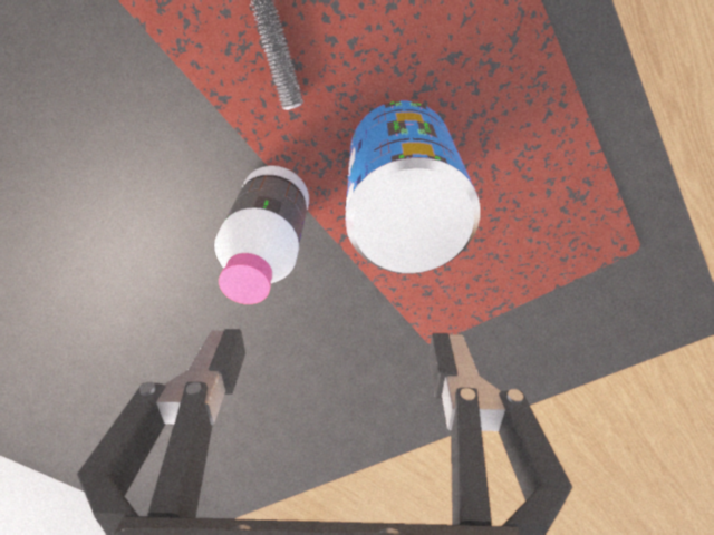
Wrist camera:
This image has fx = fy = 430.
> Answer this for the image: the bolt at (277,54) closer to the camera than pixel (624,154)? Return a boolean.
True
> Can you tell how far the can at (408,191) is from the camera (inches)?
8.8 in
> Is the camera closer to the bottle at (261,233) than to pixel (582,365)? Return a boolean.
True
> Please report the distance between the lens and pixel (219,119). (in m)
0.314 m
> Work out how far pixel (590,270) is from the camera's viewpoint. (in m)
0.388 m
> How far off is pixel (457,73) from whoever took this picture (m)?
0.290 m
